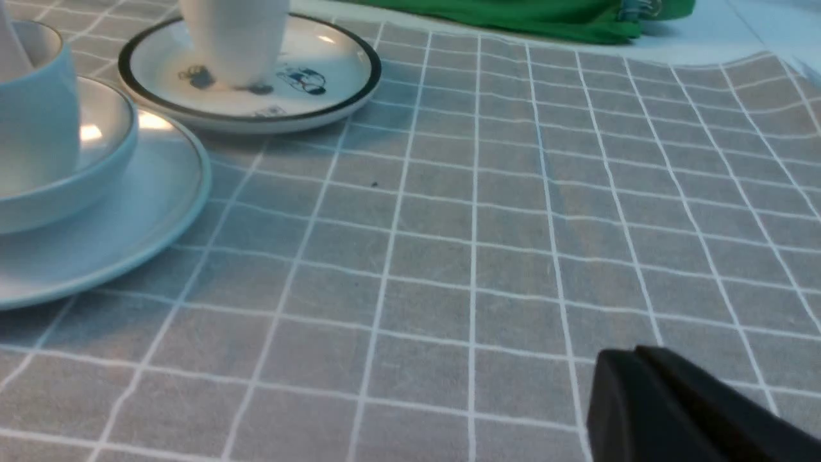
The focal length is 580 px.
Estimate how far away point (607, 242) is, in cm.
35.9
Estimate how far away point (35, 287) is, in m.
0.264
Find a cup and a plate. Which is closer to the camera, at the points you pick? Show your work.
Cup: at (235, 26), depth ≈ 39.2 cm
Plate: at (64, 257), depth ≈ 28.5 cm
Comparison: 28.5 < 39.2
Answer: plate
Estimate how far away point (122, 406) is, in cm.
24.0
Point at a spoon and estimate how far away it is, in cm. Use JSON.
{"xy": [15, 66], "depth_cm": 27.7}
